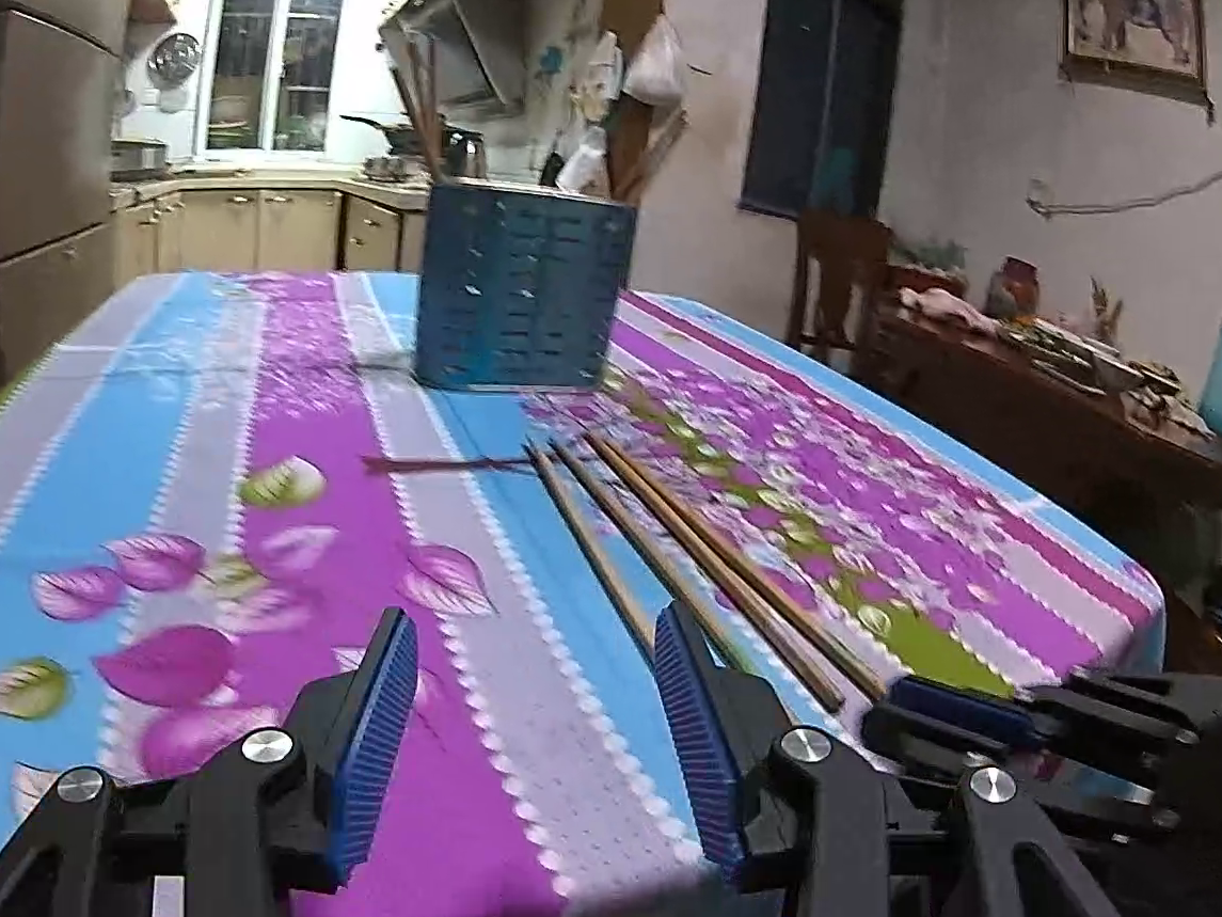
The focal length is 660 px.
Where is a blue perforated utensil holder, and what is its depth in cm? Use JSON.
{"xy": [526, 271], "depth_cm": 43.2}
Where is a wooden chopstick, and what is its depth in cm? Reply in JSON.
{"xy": [616, 589], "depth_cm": 26.0}
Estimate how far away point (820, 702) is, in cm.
21.3
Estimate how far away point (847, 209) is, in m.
2.184
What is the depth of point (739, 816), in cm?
6.8
